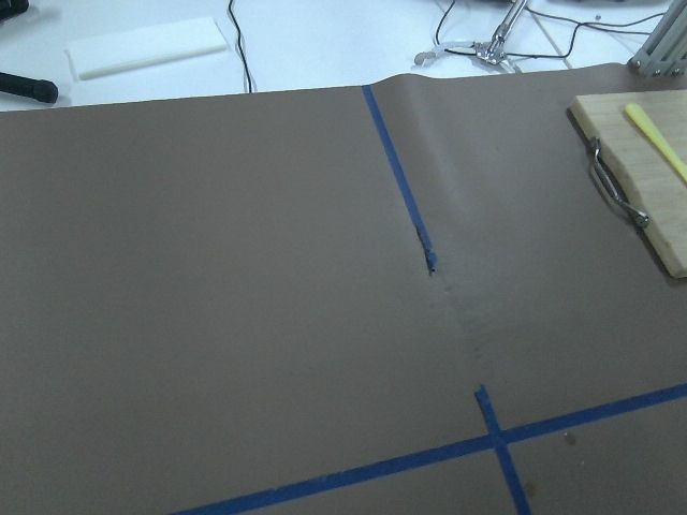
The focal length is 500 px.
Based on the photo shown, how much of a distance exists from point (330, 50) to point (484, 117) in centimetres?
31.1

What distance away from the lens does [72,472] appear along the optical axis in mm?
333

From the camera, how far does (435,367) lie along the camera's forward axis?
40.3cm

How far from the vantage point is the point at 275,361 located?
391 millimetres

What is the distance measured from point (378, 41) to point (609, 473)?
673 millimetres

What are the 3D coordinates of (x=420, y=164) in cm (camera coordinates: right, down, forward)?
(7.9, -9.9, 51.8)

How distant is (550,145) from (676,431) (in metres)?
0.31

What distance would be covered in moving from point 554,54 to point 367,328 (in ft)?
2.17

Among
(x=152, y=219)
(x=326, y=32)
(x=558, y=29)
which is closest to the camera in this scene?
(x=152, y=219)

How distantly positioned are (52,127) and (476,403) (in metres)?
0.47

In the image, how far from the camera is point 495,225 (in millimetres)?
488

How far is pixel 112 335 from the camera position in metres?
0.39

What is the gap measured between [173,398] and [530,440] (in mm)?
270

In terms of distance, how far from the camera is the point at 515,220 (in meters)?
0.49

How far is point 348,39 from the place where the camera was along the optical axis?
2.572 ft

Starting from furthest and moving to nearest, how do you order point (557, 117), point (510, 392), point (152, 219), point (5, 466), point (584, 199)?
1. point (557, 117)
2. point (584, 199)
3. point (152, 219)
4. point (510, 392)
5. point (5, 466)

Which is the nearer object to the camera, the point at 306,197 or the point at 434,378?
the point at 434,378

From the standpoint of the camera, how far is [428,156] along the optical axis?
526mm

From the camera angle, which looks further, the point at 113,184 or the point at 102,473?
the point at 113,184

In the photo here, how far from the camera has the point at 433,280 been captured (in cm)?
44.6

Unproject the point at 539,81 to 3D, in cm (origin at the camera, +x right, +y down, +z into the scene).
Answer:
(24.0, -22.1, 61.3)

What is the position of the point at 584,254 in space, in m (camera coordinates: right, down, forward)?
(0.232, -0.005, 0.481)

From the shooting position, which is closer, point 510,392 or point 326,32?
point 510,392
